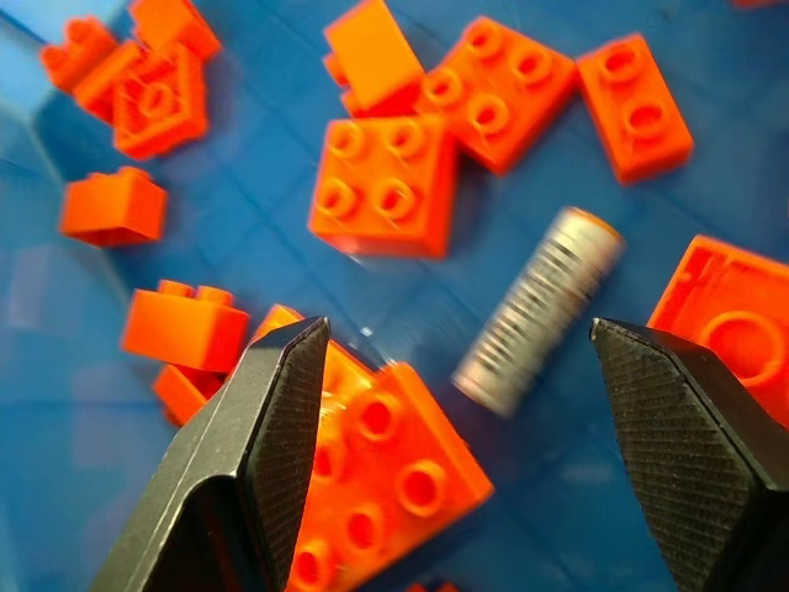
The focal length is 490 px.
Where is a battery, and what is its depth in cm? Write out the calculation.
Pixel: (580, 249)
Edge pixels: (478, 401), (599, 218)
Apparent span = √((599 − 478)² + (401 − 218)²) = 219 px
Actual span ≈ 5.1 cm
Distance from the camera = focal length × actual span ÷ apparent span = 490 × 5.1 ÷ 219 = 11.4 cm
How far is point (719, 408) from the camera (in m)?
0.065
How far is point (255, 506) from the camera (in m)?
0.061
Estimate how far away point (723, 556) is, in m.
0.061
